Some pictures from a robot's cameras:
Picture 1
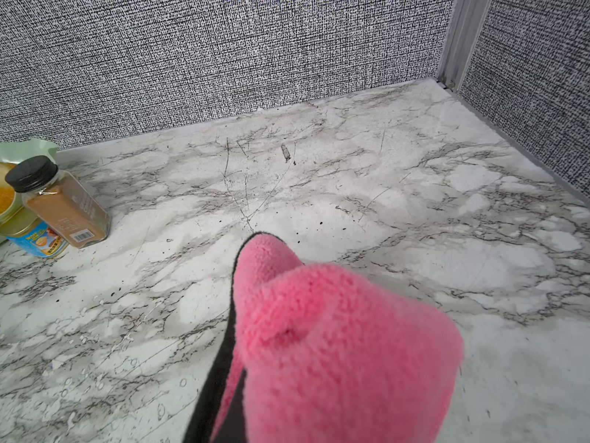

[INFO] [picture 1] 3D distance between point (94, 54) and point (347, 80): 460 mm
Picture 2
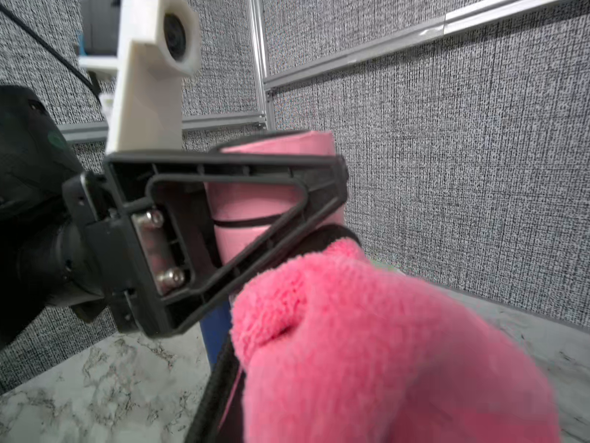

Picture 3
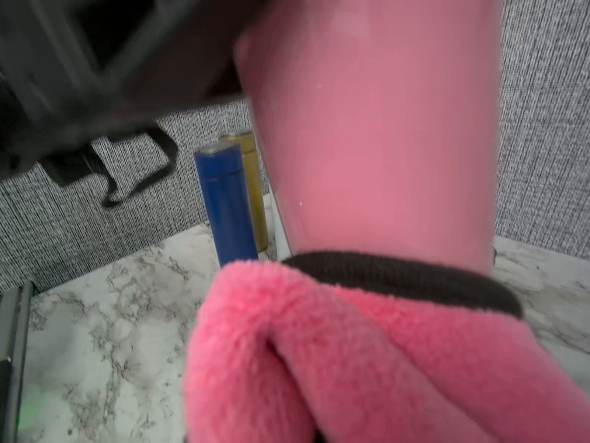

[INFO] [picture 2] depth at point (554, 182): 422 mm
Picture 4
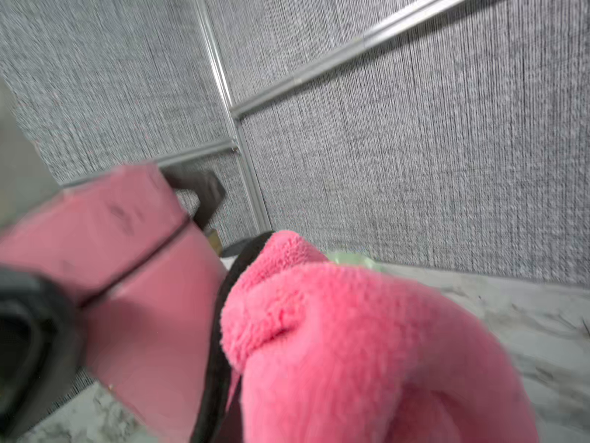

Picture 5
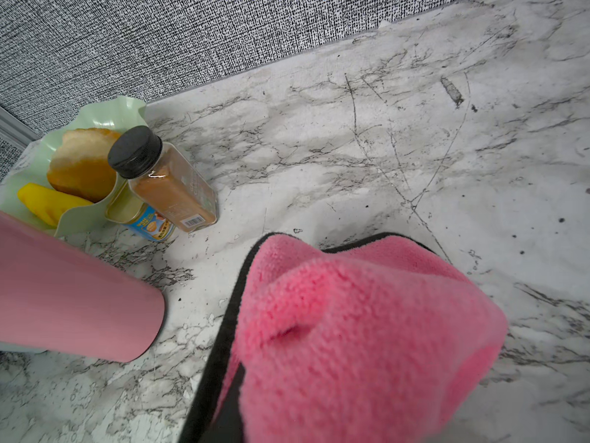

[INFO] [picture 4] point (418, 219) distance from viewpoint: 585 mm
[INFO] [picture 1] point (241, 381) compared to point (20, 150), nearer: point (241, 381)
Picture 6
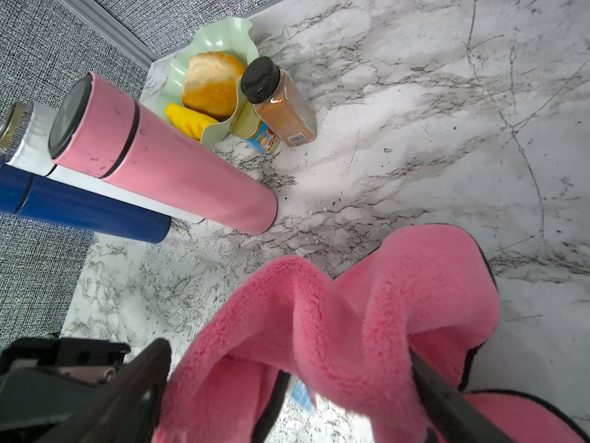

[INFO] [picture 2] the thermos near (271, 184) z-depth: 80 mm
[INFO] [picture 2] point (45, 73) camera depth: 407 mm
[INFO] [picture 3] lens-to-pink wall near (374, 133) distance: 59 mm
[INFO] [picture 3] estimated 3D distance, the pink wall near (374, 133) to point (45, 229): 647 mm
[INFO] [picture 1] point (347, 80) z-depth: 467 mm
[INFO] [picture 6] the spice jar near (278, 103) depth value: 258 mm
